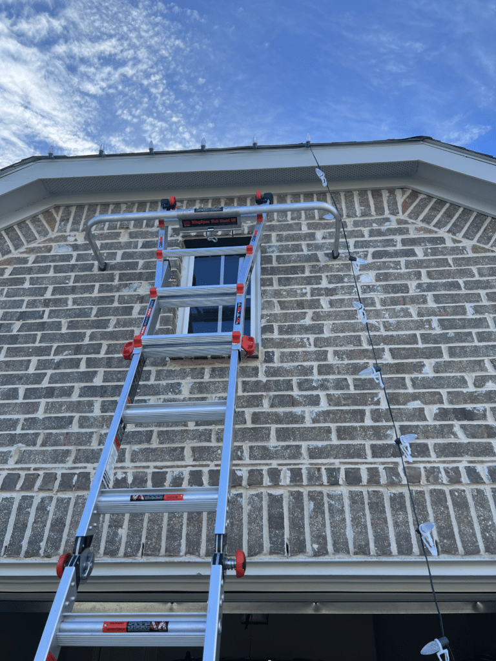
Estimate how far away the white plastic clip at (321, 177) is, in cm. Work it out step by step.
Edges: (316, 167), (327, 186)
Actual size ≈ 16.6 cm
Size in the image = √((327 − 316)² + (186 − 167)²) = 22 px
Focal length ≈ 500 px
Distance from the camera = focal length × actual size ÷ size in the image = 500 × 16.6 ÷ 22 = 377.3 cm
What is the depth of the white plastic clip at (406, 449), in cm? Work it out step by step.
Edges: (410, 433), (410, 462)
Actual size ≈ 17.4 cm
Size in the image = 462 − 433 = 29 px
Distance from the camera = focal length × actual size ÷ size in the image = 500 × 17.4 ÷ 29 = 300.0 cm
